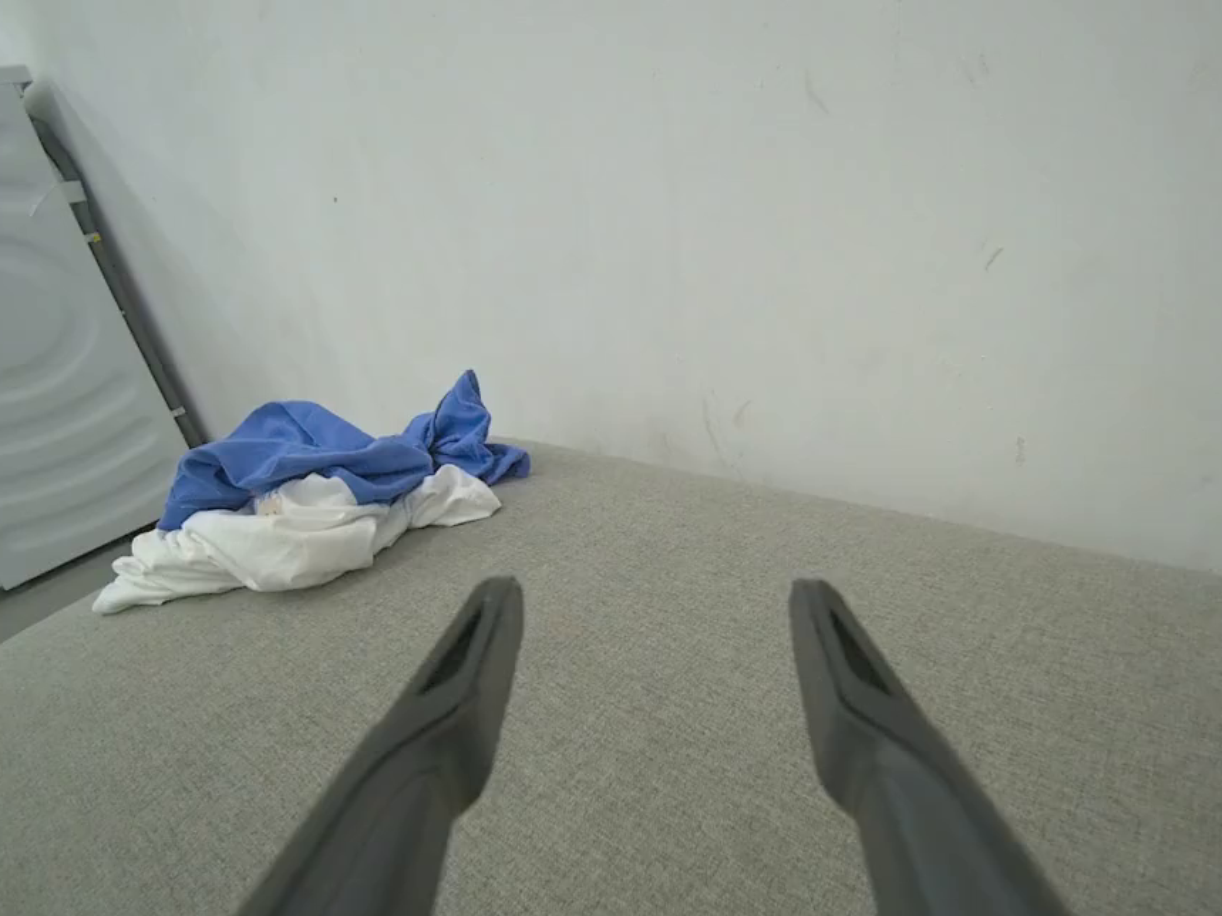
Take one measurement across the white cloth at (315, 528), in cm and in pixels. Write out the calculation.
True size ≈ 25.8 cm
Opposite edges: (94, 603), (474, 476)
Size in the image = √((474 − 94)² + (603 − 476)²) = 401 px
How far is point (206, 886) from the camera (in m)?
0.242
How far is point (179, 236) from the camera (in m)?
1.220
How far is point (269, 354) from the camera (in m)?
1.213
